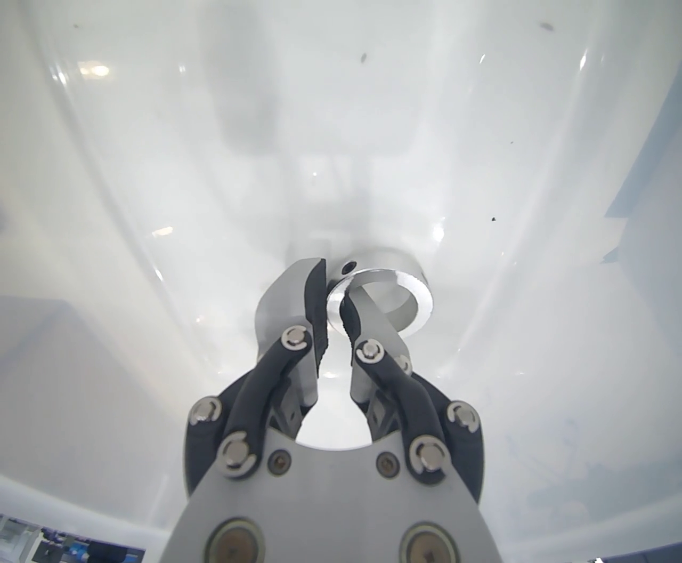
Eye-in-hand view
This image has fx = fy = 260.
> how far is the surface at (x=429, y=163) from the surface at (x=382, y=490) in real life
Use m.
That's roughly 0.097 m.
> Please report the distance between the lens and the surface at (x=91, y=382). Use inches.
6.5 in.
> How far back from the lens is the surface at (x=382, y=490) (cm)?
I'd estimate 5.4 cm.
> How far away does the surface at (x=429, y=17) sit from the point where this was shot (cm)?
Approximately 6.4 cm.
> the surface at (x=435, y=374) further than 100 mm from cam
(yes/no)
yes
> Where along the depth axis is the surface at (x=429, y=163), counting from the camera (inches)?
Close to 3.5 in.
